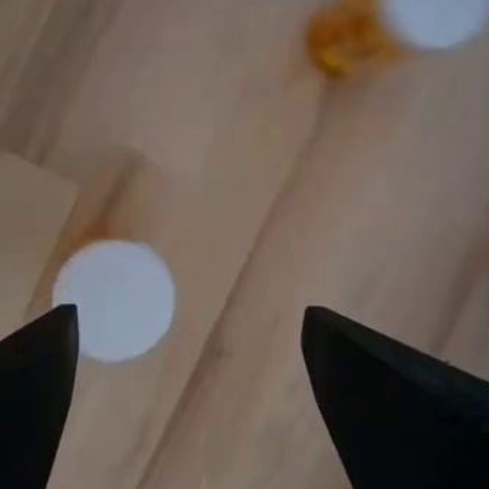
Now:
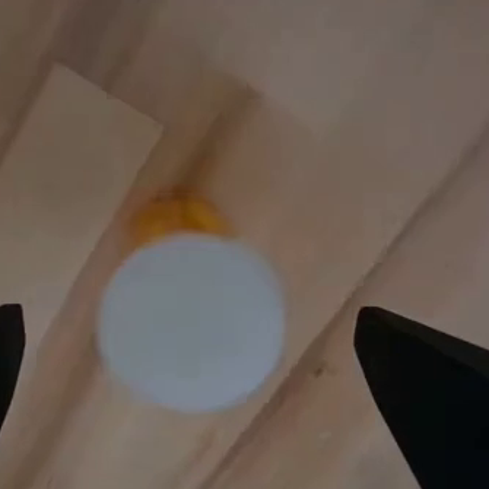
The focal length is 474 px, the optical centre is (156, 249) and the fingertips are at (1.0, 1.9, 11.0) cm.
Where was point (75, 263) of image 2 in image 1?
[24, 294]
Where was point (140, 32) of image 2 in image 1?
[60, 123]
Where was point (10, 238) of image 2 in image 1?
out of view
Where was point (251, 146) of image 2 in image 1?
[144, 193]
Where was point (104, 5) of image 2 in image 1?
[33, 107]
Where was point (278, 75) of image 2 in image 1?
[157, 143]
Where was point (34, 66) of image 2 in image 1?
out of view
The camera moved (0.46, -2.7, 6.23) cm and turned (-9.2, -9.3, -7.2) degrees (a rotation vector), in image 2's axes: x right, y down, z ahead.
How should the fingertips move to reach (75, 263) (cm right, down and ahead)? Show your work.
Same point in image 1: (24, 294)
Lens distortion: small
Without the rotation = (24, 294) rotated by (9.2, 9.3, 7.2) degrees = (104, 206)
Parallax in y = 206 − 263 = -57 px
Pixels from centre = 206 − 249 = -43 px
Depth = (focal length × move down − pixels from centre × move ahead) ÷ parallax = (474 × (-2.7) − (-43) × 6.23) ÷ (-57) = (-1279.8 − (-267.89)) ÷ (-57) = -1011.91 ÷ (-57) = 17.8 cm
Right of the camera = (x − centre x) × depth ÷ focal length = (75 − 156) × 17.8 ÷ 474 = -3.0 cm
Down from the camera = (y − centre y) × depth ÷ focal length = (263 − 249) × 17.8 ÷ 474 = 0.5 cm
From the fingertips = (right, down, depth) − fingertips = (-3.0, 0.5, 17.8) − (1.0, 1.9, 11.0) = (-4.0, -1.4, 6.8) cm
Would closing now pinch that exact spot? no
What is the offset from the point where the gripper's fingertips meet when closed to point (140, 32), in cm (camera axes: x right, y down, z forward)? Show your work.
Same point in image 1: (60, 123)
Lens distortion: small, but the shift is too small to rely on once the turn is undone
Depth by eye ≈ 15.2 cm
Right of the camera = (x − centre x) × depth ÷ focal length = (140 − 156) × 15.2 ÷ 474 = -0.5 cm
Down from the camera = (y − centre y) × depth ÷ focal length = (32 − 249) × 15.2 ÷ 474 = -7.0 cm
From the fingertips = (right, down, depth) − fingertips = (-0.5, -7.0, 15.2) − (1.0, 1.9, 11.0) = (-1.5, -8.9, 4.2) cm
Would closing now pinch that exact spot? no
